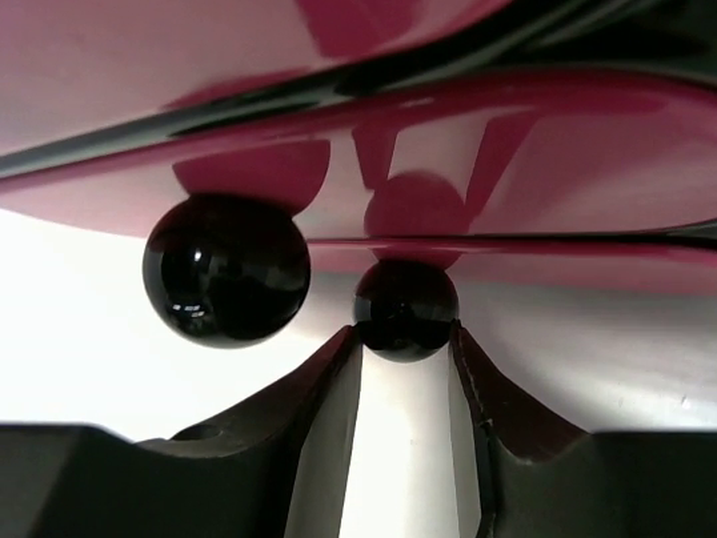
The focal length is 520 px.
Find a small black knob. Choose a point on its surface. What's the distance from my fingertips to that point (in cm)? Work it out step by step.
Where the fingertips would meet: pixel (404, 340), depth ≈ 14.9 cm
Small black knob: pixel (227, 268), depth ≈ 8.9 cm
Forward = object depth − fingertip depth = 8.9 − 14.9 = -6.0 cm
Right of the fingertips ≈ -2.8 cm
Down from the fingertips ≈ -1.9 cm
Straight-line distance = √(forward² + right² + down²) = √((-6.0)² + (-2.8)² + (-1.9)²) = 6.9 cm
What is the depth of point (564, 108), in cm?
5.4
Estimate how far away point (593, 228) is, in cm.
9.1
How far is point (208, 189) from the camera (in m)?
0.095
